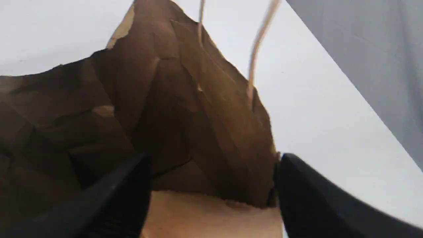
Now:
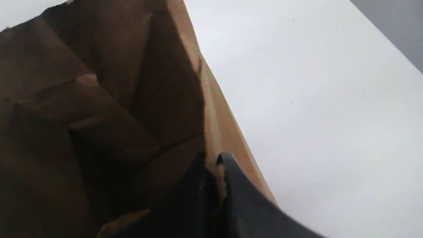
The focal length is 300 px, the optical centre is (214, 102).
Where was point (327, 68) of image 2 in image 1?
[299, 133]
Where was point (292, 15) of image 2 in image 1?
[274, 82]
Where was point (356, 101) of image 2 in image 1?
[320, 167]
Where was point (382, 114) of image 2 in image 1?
[341, 182]
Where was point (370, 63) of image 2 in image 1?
[336, 136]
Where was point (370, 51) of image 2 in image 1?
[337, 125]
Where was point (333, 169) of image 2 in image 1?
hidden
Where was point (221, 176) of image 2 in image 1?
on the gripper
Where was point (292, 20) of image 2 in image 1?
[274, 87]
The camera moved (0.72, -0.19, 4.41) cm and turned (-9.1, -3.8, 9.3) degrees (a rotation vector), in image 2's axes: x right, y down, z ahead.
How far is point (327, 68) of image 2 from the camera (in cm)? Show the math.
Same point in image 1: (299, 133)
Lens distortion: small
Without the rotation = (299, 133) rotated by (9.1, 3.8, -9.3) degrees = (321, 69)
Parallax in x = 321 - 327 = -6 px, too small to triangulate
Depth by eye ~ 40.5 cm
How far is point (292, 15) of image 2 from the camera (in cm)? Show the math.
Same point in image 1: (274, 82)
Lens distortion: small
Without the rotation = (274, 82) rotated by (9.1, 3.8, -9.3) degrees = (289, 21)
Parallax in y = 21 - 15 = 6 px, too small to triangulate
Depth by eye ~ 46.1 cm
